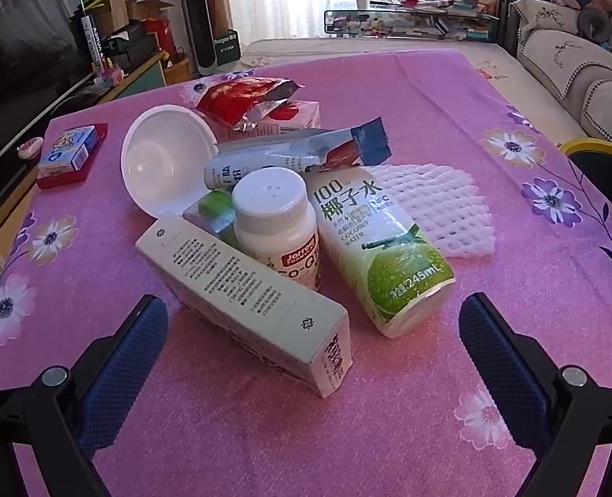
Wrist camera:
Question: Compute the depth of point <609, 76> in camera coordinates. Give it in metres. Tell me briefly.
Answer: Measured from the camera, point <609, 76> is 1.063 m away.

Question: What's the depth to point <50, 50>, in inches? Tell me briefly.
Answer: Point <50, 50> sits 49.3 in from the camera.

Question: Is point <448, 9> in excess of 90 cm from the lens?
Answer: yep

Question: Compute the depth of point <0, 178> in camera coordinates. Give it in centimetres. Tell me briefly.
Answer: In this image, the depth of point <0, 178> is roughly 100.7 cm.

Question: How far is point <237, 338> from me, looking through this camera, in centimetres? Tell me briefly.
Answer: The distance between the lens and point <237, 338> is 18.7 cm.

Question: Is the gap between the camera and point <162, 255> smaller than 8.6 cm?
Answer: nope

